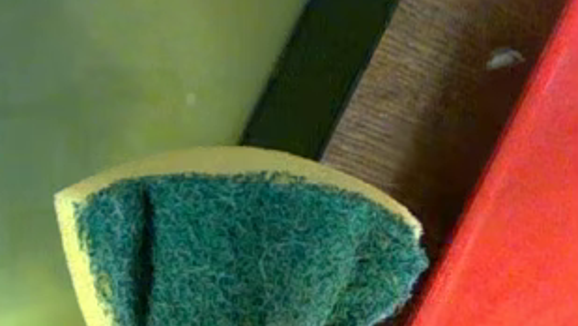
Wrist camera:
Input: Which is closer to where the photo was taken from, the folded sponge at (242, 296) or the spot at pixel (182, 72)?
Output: folded sponge at (242, 296)
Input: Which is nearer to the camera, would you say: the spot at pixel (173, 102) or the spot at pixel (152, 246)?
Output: spot at pixel (152, 246)
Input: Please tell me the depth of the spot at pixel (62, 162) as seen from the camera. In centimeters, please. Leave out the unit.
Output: 14.2
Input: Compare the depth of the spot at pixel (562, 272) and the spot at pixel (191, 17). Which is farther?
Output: spot at pixel (562, 272)
